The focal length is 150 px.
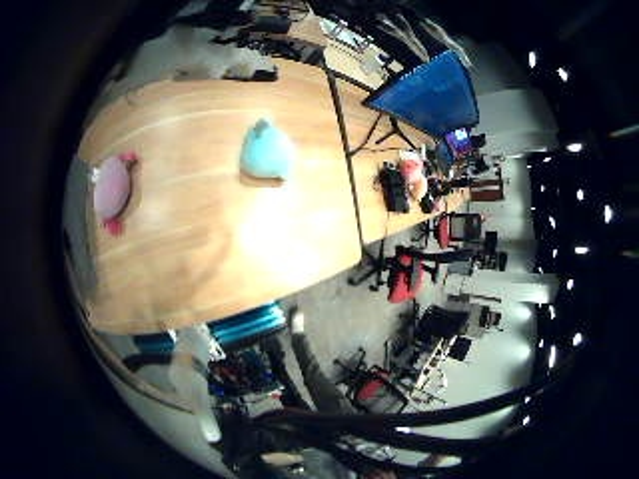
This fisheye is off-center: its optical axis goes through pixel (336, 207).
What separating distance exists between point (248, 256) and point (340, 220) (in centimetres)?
26.7

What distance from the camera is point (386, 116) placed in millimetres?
701

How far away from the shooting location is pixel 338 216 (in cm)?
44.1

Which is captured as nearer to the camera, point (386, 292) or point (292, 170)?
point (292, 170)

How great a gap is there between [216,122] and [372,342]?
2.439m

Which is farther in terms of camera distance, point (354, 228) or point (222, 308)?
point (354, 228)

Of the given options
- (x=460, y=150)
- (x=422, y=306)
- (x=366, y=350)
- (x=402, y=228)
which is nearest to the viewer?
(x=402, y=228)

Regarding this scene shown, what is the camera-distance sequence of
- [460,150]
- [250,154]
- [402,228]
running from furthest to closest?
[460,150], [402,228], [250,154]

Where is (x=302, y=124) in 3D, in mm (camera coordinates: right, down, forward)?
(-88, -273, 379)

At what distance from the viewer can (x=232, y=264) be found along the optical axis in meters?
0.279

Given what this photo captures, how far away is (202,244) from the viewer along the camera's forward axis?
245mm

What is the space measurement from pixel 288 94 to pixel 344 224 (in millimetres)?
437

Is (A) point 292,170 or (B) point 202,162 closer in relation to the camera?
(B) point 202,162

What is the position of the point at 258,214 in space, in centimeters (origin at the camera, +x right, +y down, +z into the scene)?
(-16.9, -1.0, 31.7)

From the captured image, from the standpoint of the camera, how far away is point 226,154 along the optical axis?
0.273m

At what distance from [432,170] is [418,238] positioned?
1493mm

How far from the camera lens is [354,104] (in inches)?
22.19

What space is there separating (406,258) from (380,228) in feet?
2.099

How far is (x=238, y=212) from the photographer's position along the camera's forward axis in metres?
0.292

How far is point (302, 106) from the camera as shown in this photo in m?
0.378

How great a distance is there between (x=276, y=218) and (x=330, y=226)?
153 mm

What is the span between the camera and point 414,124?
0.625 m

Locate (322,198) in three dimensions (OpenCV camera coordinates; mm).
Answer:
(-30, -57, 412)
